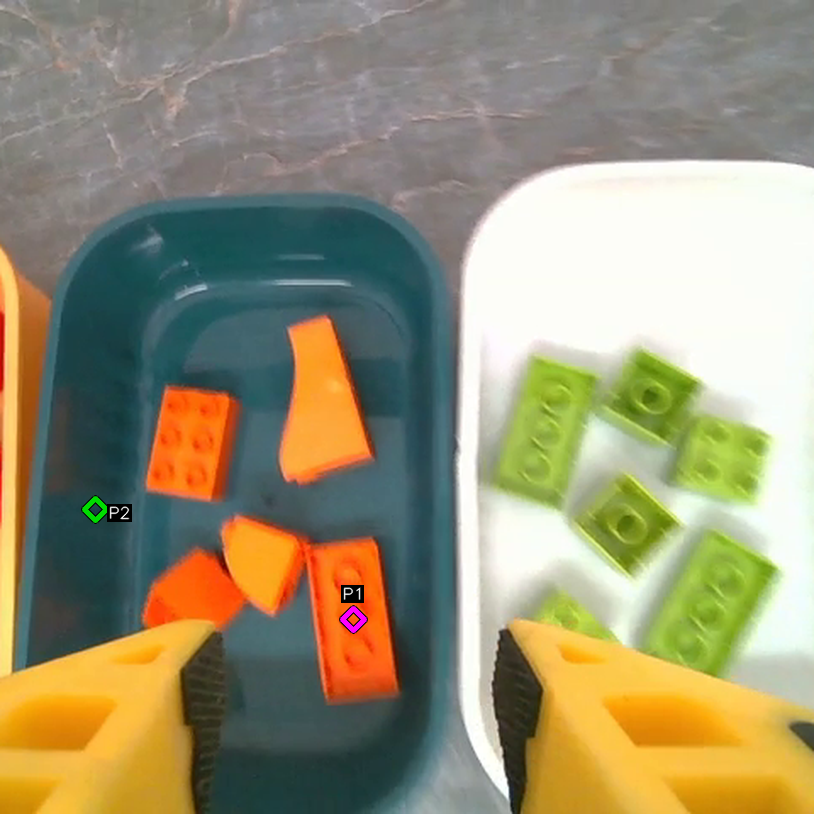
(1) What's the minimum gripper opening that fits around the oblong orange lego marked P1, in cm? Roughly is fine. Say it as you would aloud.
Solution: three centimetres
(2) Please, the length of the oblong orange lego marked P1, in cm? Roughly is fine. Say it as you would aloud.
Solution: seven centimetres
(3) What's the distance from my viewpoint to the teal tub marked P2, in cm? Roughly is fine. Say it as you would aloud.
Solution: thirty centimetres
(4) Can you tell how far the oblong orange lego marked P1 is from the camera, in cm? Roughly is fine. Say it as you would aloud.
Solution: twenty-nine centimetres
